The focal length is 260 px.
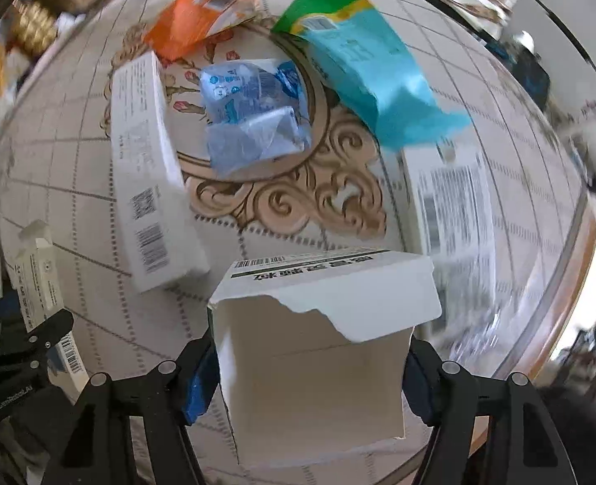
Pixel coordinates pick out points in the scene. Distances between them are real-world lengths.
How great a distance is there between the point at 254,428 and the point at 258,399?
14mm

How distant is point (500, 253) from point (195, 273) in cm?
22.7

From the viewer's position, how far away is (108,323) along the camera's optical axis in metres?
0.151

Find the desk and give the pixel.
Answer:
[81,174]

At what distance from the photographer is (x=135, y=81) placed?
0.531ft

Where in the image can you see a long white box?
(152, 174)

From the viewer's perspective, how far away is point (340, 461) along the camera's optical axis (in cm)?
14.5

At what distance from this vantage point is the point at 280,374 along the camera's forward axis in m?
0.080

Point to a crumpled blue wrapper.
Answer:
[252, 112]

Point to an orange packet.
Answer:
[189, 16]

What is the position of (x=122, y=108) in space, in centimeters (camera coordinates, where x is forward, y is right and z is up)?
(15.9, -15.3, 11.6)

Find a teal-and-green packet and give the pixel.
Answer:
[364,62]

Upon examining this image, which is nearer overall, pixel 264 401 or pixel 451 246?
pixel 264 401

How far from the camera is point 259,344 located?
0.255ft

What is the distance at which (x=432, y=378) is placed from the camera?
0.065 metres

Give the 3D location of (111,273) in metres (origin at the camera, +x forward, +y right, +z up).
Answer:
(0.155, -0.142, -0.023)

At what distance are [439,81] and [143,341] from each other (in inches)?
13.01

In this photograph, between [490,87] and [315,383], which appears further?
[490,87]

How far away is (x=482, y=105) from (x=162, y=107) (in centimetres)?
28.7

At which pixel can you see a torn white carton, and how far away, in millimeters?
(318, 366), 81 millimeters

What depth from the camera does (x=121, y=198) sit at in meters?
0.154

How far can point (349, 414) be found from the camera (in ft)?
0.260

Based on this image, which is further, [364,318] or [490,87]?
[490,87]
